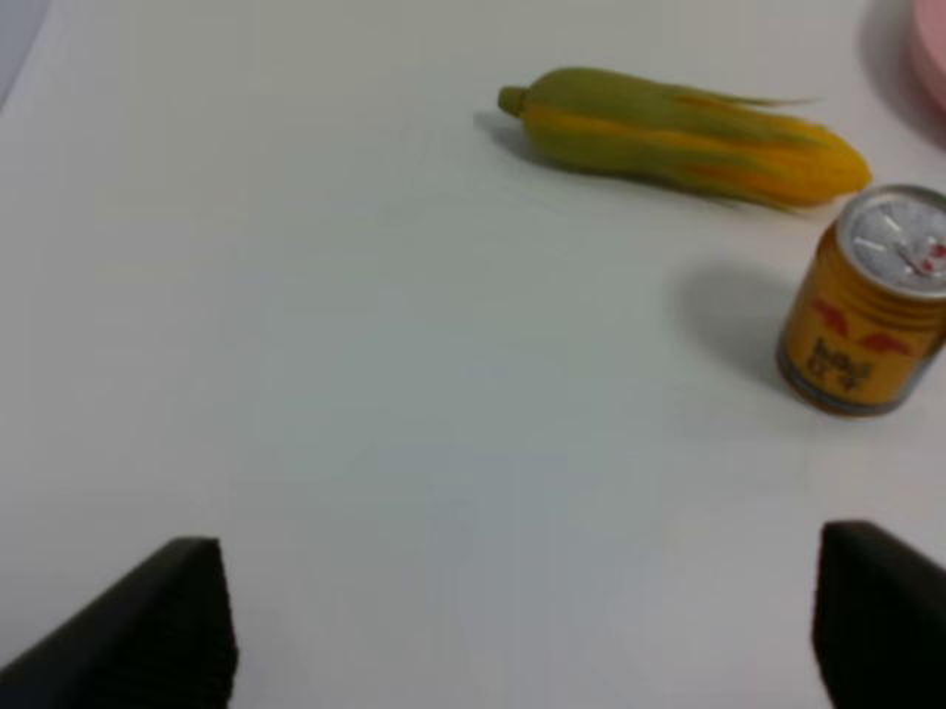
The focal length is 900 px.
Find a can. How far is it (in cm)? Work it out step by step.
Location: (865, 328)
Edge pixels: (830, 413), (925, 190)
Size in pixels = sqrt((925 - 830)**2 + (413 - 190)**2) = 242 px
True size ~ 10.2 cm
Depth = focal length * true size / size in pixels = 900 * 10.2 / 242 = 37.9 cm
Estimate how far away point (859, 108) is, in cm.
52.8
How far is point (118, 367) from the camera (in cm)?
42.7
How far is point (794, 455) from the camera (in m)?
0.392
